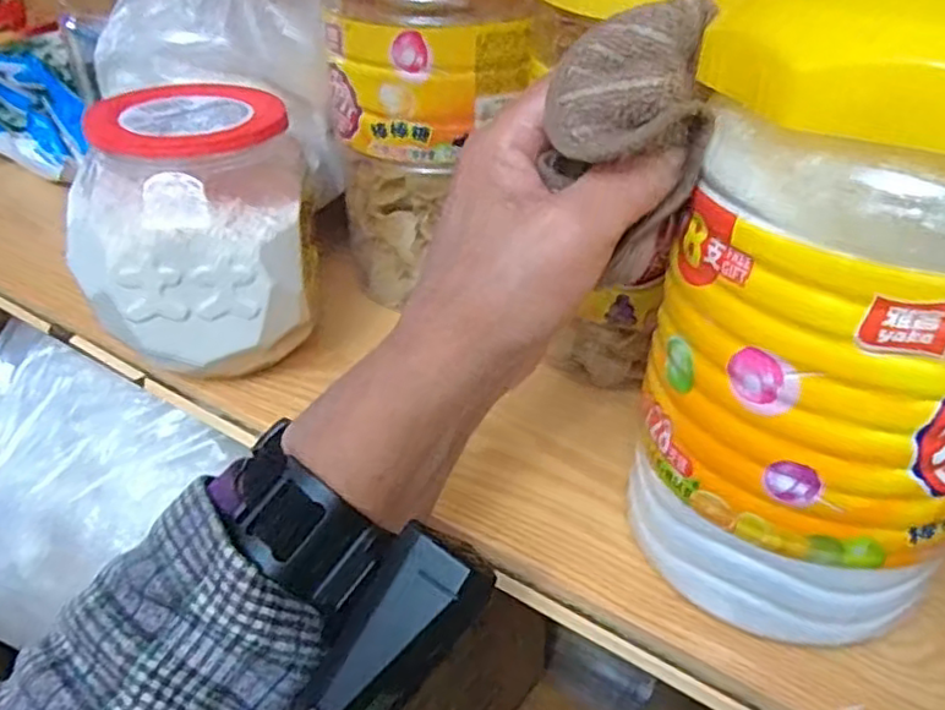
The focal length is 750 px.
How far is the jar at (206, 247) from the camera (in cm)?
43.0
